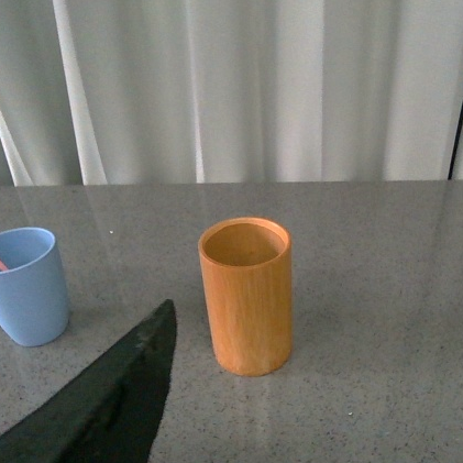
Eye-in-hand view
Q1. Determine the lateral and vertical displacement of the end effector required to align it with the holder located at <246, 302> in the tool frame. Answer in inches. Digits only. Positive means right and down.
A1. [-1.5, 6.8]

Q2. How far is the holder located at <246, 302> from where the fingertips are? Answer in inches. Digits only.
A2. 10.5

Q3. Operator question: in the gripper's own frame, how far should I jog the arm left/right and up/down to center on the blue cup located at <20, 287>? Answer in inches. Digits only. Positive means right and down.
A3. [-9.7, 7.2]

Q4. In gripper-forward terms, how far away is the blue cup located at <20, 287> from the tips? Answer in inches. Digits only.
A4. 9.0

